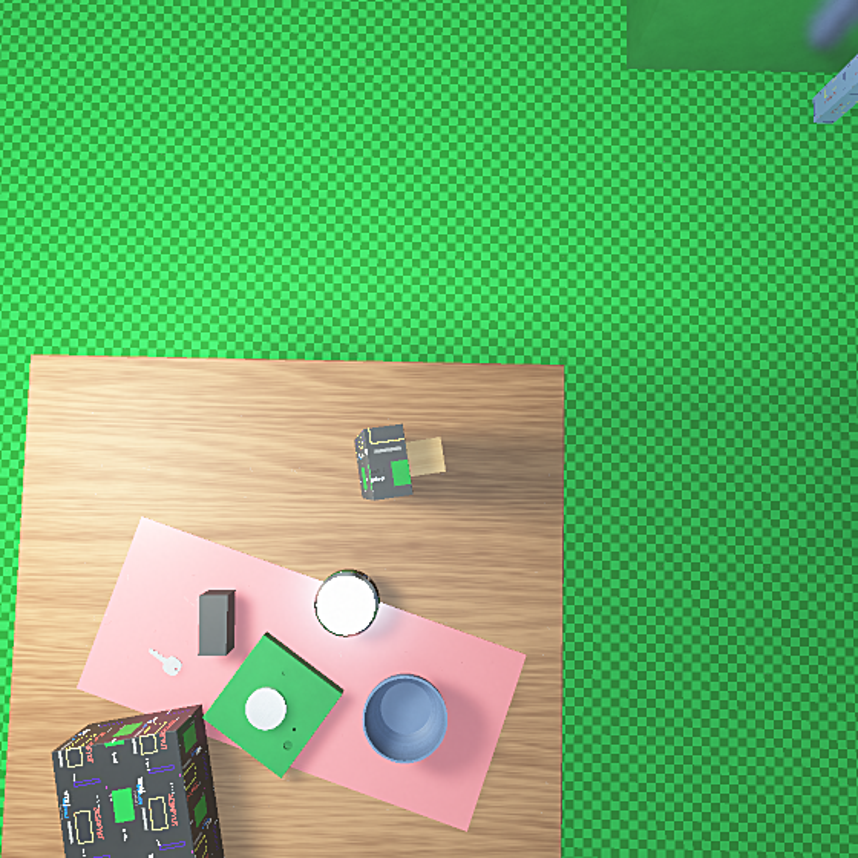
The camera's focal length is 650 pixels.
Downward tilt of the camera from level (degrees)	86 degrees
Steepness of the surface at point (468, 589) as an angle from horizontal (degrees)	0 degrees
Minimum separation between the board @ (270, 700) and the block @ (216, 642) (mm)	22 mm
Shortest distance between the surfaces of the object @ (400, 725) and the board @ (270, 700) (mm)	36 mm
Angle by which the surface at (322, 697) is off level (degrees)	0 degrees
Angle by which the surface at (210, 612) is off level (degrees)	0 degrees
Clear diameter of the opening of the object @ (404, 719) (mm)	104 mm
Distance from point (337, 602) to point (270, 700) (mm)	157 mm
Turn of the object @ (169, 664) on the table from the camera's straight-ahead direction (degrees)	54 degrees
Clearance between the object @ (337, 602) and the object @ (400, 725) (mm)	66 mm
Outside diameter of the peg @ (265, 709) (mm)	53 mm
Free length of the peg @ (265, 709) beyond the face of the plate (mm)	8 mm
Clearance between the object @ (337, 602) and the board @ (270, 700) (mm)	58 mm
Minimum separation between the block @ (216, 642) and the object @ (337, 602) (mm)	114 mm
